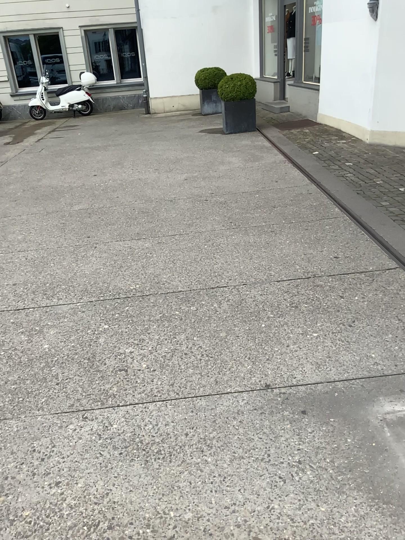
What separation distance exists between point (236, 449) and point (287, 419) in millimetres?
286

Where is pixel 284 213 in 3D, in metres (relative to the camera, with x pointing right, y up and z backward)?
(0.83, 0.51, -4.47)

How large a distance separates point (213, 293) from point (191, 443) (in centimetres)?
134

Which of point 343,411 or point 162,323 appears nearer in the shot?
point 343,411

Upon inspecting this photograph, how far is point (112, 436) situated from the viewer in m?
2.05

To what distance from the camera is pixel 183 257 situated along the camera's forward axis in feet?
12.3

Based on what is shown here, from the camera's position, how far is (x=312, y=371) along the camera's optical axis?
2344 mm

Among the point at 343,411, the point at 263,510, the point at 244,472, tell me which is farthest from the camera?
the point at 343,411

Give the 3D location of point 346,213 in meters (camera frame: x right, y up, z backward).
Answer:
(1.40, 0.50, -4.35)

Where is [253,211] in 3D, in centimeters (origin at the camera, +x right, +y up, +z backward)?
(53, 55, -459)

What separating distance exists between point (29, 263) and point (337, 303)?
260 cm

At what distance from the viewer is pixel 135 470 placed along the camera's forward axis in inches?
73.7

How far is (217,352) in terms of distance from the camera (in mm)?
2561

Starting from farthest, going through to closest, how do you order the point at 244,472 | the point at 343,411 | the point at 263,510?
the point at 343,411 → the point at 244,472 → the point at 263,510

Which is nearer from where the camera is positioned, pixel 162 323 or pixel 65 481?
pixel 65 481

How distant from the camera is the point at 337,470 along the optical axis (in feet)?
5.87

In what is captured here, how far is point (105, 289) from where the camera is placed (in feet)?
11.1

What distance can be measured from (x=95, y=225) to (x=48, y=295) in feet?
4.69

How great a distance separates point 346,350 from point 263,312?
0.61 metres

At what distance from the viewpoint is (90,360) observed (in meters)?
2.58

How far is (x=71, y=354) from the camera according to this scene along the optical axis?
266 cm

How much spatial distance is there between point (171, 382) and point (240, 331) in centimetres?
58
